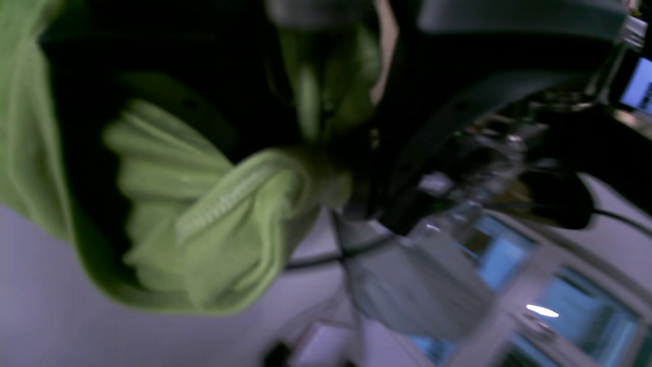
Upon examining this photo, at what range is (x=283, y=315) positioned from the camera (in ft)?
1.635

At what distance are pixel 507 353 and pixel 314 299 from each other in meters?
1.444

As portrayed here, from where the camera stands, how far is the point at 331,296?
59.8cm

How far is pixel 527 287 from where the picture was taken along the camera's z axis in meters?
1.463

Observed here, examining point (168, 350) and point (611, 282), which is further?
point (611, 282)

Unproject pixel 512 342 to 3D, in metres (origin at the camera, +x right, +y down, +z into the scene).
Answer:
(0.967, 0.823, 1.425)

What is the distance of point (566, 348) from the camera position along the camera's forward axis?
1382 millimetres

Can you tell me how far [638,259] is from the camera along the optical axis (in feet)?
4.335

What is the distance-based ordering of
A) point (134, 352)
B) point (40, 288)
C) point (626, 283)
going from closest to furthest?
point (40, 288)
point (134, 352)
point (626, 283)

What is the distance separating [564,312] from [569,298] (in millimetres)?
76

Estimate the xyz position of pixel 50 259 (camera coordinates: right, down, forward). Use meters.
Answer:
(-0.215, 0.059, 0.212)

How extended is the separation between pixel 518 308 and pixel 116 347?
1.760 meters

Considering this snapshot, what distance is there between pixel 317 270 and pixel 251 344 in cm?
16.3

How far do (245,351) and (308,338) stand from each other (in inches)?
7.75

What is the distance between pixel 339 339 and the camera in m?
0.782

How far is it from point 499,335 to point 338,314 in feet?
4.080

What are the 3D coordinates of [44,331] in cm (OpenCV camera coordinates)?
(-24.9, 13.0, 23.3)

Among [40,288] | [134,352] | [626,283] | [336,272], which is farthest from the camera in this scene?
[626,283]

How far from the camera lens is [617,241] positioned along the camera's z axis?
136.1 cm

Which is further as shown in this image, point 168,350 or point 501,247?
point 501,247

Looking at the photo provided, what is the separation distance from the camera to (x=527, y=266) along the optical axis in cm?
148.1

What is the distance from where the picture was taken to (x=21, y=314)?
21.3 centimetres

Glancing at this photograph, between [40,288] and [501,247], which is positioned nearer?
[40,288]
